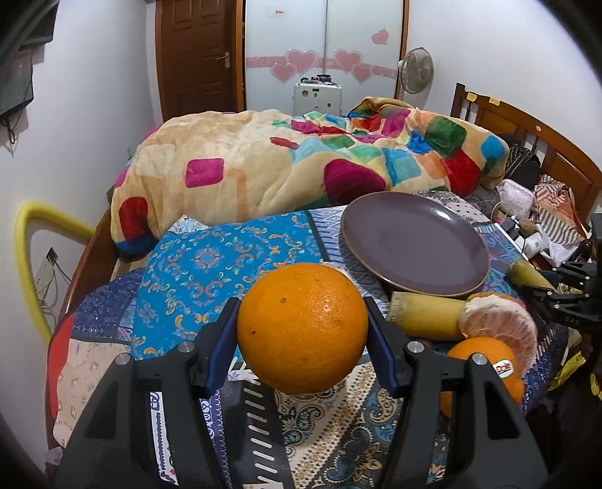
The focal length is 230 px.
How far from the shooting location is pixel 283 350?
79mm

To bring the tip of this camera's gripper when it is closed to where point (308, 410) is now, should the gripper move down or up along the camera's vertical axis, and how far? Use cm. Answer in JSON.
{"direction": "down", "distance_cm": 8.4}

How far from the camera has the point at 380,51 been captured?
59.03 inches

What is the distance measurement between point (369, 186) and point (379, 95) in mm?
1938

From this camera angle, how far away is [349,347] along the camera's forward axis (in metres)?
0.082

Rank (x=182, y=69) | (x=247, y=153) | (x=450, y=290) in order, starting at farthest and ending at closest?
(x=182, y=69), (x=247, y=153), (x=450, y=290)

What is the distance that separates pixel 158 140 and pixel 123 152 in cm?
144.4

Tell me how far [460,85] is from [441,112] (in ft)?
1.112

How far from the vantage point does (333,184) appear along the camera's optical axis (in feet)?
1.516

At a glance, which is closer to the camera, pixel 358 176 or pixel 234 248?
pixel 234 248

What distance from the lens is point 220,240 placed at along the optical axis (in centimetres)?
26.6

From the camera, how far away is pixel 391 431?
113 millimetres

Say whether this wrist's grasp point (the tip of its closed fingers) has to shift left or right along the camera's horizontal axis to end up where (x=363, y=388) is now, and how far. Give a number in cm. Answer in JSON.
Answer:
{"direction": "right", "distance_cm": 4.6}

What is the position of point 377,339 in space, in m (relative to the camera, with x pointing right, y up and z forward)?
(0.031, -0.039, 0.085)

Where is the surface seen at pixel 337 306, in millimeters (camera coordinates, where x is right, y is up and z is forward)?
(14, -25, 89)

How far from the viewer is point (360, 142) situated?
63.9cm

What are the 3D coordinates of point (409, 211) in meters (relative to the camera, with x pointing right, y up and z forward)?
(0.154, 0.044, 0.306)

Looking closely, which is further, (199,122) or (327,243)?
(199,122)

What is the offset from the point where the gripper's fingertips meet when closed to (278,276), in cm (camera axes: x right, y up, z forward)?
(-1.0, 2.0, -2.9)

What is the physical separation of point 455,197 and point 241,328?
416 millimetres

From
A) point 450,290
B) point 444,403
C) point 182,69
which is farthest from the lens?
point 182,69

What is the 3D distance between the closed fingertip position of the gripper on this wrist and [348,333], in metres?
0.050

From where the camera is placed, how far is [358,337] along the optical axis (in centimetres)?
8.6

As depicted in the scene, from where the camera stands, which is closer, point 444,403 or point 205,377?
point 205,377

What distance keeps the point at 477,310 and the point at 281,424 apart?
6.60 inches

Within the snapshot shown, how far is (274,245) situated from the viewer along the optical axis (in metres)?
0.265

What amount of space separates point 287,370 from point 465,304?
152mm
